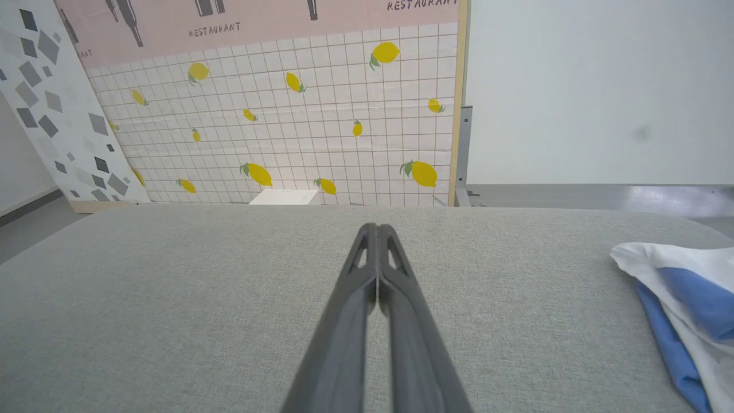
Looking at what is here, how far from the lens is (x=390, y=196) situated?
97.8cm

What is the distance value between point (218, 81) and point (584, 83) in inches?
45.11

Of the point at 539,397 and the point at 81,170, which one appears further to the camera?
the point at 81,170

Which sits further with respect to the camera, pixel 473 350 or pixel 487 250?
pixel 487 250

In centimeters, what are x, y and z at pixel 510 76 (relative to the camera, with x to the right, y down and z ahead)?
(45.0, -41.0, 88.7)

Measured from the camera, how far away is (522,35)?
0.827 meters

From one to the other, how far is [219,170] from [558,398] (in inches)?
45.46

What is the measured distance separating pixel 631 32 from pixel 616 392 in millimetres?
1039

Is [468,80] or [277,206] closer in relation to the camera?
[277,206]

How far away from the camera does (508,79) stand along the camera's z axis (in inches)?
35.15

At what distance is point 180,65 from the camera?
88.4 centimetres

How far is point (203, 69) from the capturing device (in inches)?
34.55

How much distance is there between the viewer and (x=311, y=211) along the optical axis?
0.444 meters

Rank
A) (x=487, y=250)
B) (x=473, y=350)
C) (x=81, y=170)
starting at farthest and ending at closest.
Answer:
(x=81, y=170)
(x=487, y=250)
(x=473, y=350)

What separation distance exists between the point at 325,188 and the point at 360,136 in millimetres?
237

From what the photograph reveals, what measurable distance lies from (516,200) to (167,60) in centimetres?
131.5

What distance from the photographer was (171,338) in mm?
249

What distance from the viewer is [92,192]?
1.290m

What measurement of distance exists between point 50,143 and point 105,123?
40.2 centimetres

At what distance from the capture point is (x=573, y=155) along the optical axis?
0.967 meters

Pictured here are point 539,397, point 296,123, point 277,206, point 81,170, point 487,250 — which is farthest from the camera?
point 81,170

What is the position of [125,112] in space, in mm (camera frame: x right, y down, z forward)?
(-892, -346, 1012)

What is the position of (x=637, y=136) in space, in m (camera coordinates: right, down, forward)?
(0.882, -0.228, 0.898)
